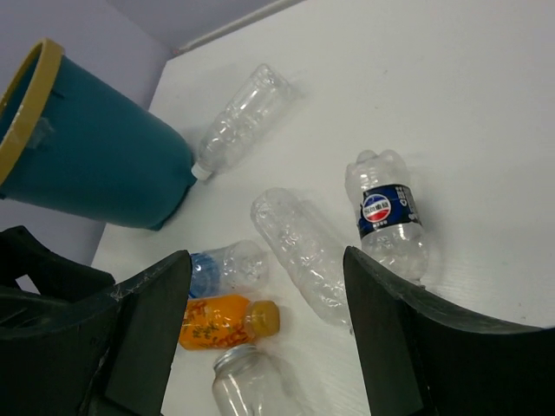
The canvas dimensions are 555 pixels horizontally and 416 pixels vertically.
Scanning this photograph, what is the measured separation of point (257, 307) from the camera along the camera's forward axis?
0.39m

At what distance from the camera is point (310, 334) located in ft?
1.22

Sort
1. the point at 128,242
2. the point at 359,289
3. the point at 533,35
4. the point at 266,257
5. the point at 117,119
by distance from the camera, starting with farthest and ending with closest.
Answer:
the point at 128,242
the point at 117,119
the point at 266,257
the point at 533,35
the point at 359,289

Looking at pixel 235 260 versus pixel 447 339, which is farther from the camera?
pixel 235 260

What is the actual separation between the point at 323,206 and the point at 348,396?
20.4 cm

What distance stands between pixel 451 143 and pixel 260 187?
25.6 cm

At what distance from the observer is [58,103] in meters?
0.42

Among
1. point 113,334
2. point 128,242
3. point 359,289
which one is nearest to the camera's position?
point 113,334

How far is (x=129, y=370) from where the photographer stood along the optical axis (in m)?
0.09

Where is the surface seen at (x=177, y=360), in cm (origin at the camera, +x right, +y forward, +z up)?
(-14.7, 49.3, -21.7)

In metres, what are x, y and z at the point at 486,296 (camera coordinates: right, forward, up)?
(0.171, 0.280, -0.071)

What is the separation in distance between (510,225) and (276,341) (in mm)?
266

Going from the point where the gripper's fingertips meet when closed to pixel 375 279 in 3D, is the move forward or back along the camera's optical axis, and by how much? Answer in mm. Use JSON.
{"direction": "back", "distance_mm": 47}

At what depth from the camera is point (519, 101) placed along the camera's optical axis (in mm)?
314

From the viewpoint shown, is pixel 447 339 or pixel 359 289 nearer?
pixel 447 339

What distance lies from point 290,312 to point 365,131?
0.765ft

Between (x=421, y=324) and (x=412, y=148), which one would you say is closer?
(x=421, y=324)

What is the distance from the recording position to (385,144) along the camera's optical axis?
0.39 metres

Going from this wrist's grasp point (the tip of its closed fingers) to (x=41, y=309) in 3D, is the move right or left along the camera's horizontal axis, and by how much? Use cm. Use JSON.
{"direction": "left", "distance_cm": 18.1}

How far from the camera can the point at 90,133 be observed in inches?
18.13

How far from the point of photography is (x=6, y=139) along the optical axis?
0.40 meters

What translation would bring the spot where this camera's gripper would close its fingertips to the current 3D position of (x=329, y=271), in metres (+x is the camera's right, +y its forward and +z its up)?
(0.056, 0.193, -0.041)

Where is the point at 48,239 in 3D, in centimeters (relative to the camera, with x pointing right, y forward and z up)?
(-50.9, 75.0, -6.4)

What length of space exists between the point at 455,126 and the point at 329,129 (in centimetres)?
15.5

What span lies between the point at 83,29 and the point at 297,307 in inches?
31.04

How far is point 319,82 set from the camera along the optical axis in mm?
493

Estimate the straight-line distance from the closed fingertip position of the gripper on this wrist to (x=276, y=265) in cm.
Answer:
28.9
